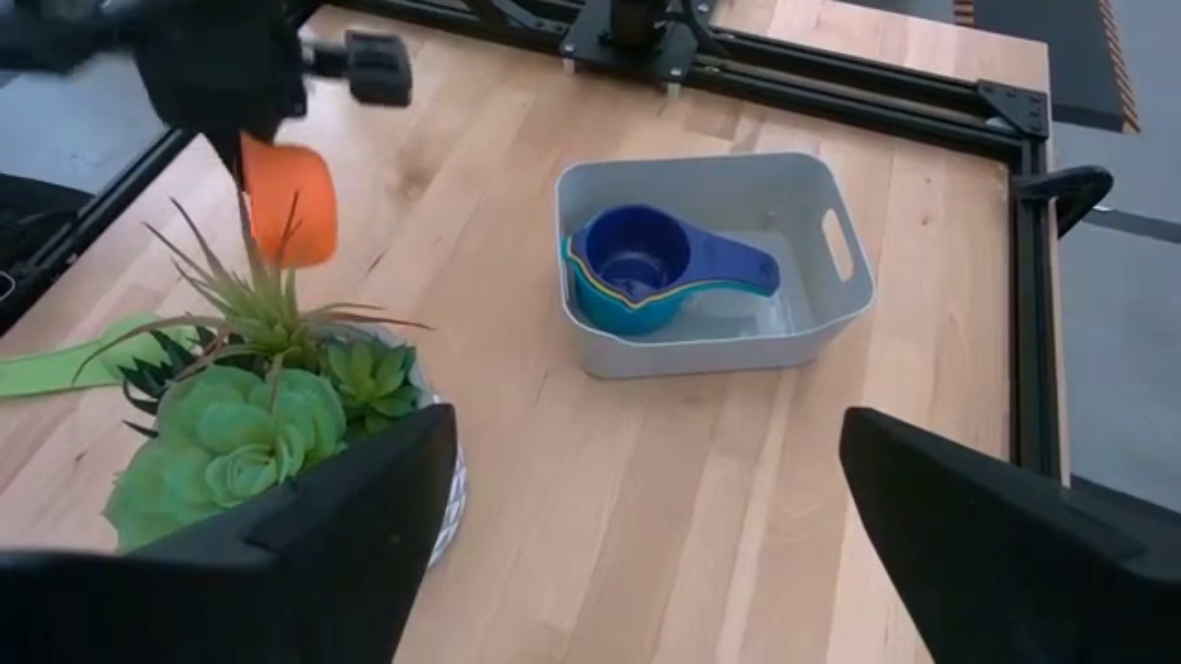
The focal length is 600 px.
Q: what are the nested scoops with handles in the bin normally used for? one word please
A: measuring
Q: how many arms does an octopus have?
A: eight arms
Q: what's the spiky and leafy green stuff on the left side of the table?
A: a pot of succulents
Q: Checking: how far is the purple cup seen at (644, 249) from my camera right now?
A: 0.443 metres
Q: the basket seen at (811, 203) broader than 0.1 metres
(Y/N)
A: Y
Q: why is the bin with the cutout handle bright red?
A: it isn't red, the bin is light grey.
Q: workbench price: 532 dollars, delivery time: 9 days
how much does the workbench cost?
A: 532 dollars
